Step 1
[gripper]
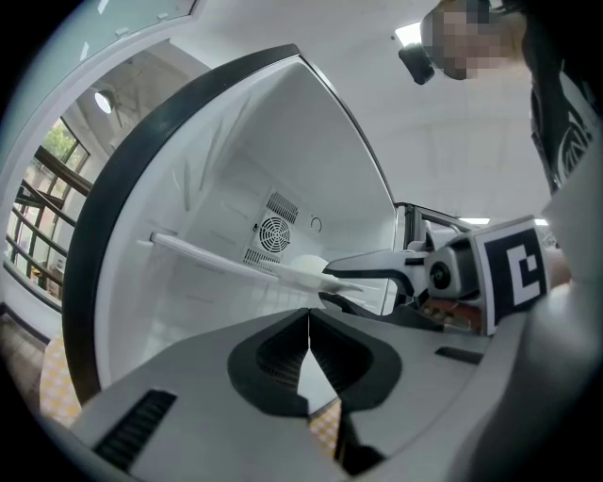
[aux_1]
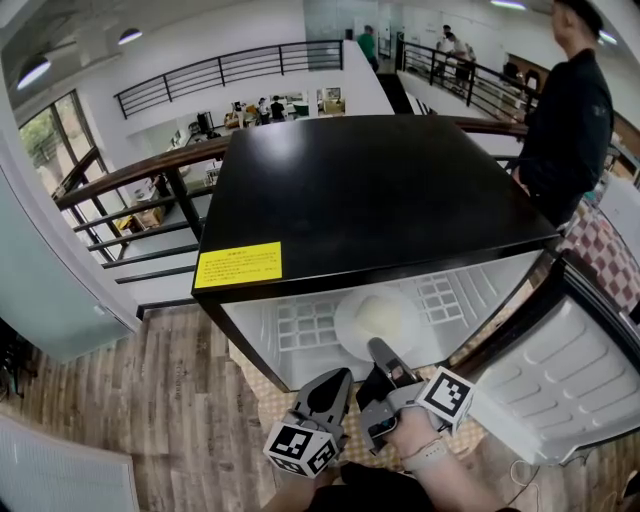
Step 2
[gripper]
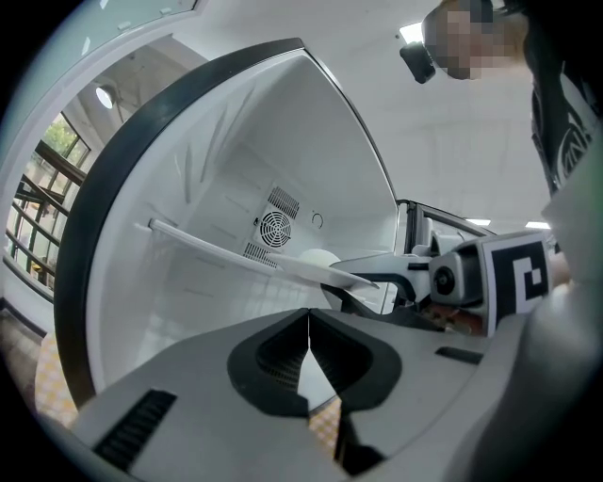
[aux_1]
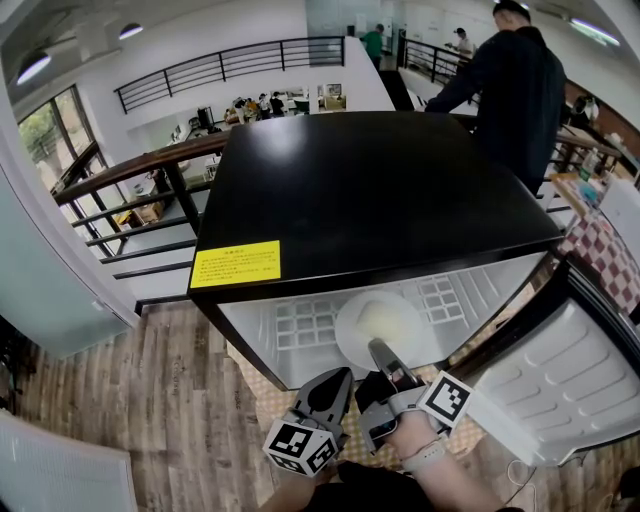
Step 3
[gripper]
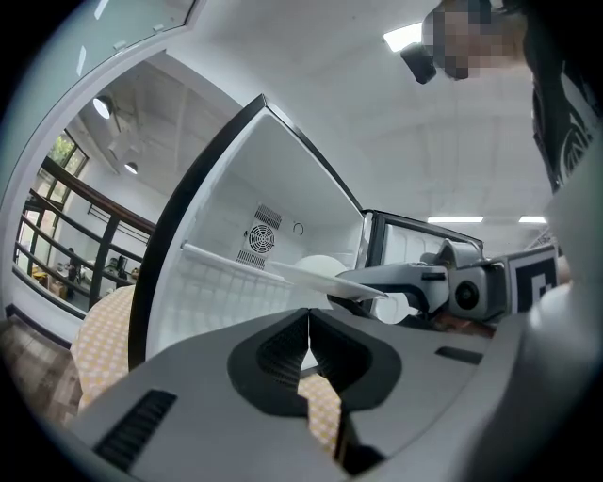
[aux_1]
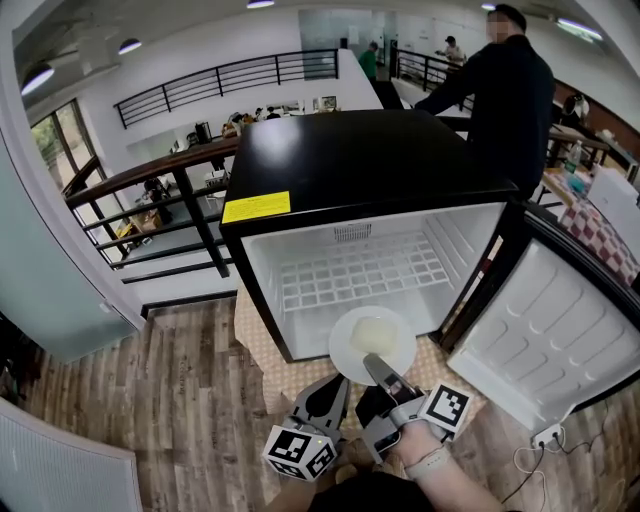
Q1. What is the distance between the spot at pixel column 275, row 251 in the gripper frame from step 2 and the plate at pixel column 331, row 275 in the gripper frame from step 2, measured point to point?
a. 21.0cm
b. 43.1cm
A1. a. 21.0cm

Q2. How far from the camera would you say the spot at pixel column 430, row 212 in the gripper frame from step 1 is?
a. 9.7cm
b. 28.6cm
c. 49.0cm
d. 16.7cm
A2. b. 28.6cm

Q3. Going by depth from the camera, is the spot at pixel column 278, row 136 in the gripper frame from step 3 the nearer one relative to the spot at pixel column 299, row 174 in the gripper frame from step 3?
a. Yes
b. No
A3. a. Yes

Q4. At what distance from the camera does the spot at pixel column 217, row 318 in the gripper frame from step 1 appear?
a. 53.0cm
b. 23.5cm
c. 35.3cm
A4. b. 23.5cm

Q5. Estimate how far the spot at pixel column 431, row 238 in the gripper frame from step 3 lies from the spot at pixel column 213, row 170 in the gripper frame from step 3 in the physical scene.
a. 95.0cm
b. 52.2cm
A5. b. 52.2cm

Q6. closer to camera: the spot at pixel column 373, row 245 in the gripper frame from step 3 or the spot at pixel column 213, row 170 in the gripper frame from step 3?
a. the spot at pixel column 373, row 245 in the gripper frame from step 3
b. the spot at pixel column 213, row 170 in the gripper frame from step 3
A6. b. the spot at pixel column 213, row 170 in the gripper frame from step 3

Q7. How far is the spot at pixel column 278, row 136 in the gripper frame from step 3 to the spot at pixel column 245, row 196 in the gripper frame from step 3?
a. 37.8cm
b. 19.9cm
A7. b. 19.9cm

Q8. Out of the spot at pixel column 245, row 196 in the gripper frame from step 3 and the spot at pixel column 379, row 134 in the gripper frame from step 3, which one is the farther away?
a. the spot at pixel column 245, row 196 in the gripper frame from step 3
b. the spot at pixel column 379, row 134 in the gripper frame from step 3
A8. b. the spot at pixel column 379, row 134 in the gripper frame from step 3

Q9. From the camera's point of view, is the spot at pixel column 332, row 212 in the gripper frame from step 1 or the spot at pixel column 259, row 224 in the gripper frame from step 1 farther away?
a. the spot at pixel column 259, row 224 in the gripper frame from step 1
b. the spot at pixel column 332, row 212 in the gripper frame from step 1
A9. b. the spot at pixel column 332, row 212 in the gripper frame from step 1

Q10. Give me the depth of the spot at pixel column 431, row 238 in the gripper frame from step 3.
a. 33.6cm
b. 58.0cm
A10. a. 33.6cm

